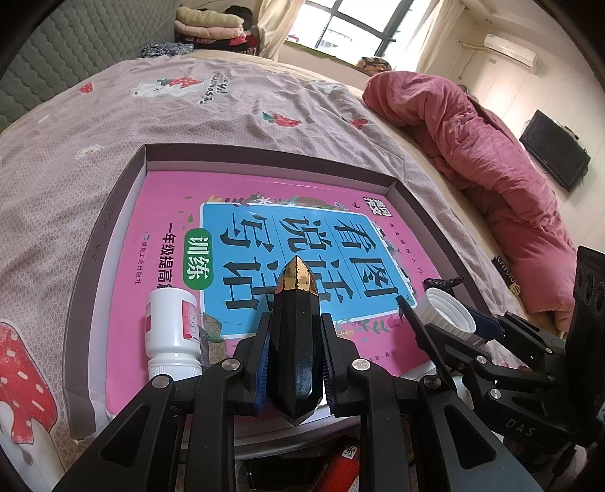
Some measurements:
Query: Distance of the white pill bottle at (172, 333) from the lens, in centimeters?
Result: Approximately 8.7 centimeters.
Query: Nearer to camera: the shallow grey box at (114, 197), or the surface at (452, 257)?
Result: The shallow grey box at (114, 197) is nearer the lens.
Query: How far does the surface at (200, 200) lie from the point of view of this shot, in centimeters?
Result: Estimated at 18.1 centimeters.
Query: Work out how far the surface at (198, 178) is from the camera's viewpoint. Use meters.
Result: The surface at (198, 178) sits about 0.196 meters away.
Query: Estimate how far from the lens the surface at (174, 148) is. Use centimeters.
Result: Estimated at 17.9 centimeters.
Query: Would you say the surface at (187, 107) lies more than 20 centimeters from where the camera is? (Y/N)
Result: Y.
